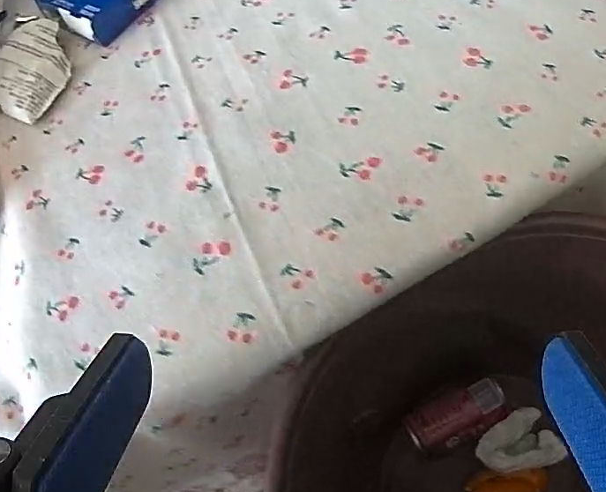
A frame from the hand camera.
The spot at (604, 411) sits 8.1 centimetres from the camera.
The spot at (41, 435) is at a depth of 8.0 centimetres.
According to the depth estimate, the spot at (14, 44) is 31.8 centimetres from the camera.
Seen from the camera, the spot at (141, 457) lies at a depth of 24.3 centimetres.
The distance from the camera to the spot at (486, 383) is 44.0 centimetres.
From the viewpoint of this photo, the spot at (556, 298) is 30.5 centimetres away.
